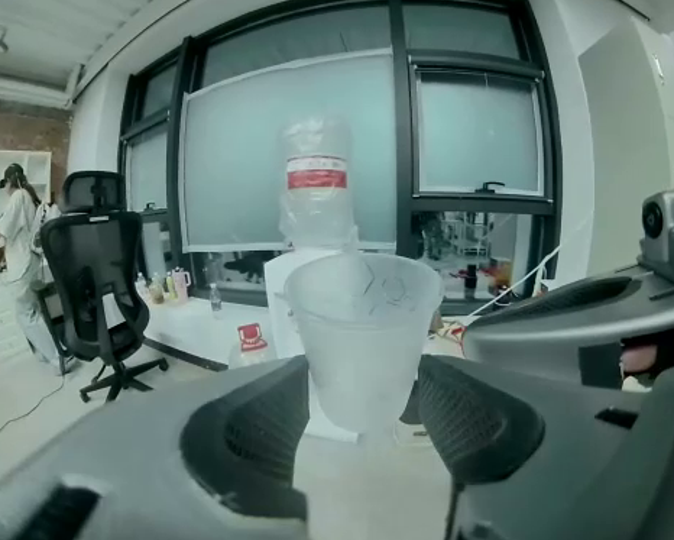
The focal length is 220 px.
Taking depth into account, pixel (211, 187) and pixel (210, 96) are 2 feet apart.
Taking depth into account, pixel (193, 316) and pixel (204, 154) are 4 feet apart.
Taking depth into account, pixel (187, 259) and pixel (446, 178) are 6 feet apart.
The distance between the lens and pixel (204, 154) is 5 feet.
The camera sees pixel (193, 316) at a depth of 4 feet.
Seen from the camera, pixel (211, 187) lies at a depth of 5 feet.
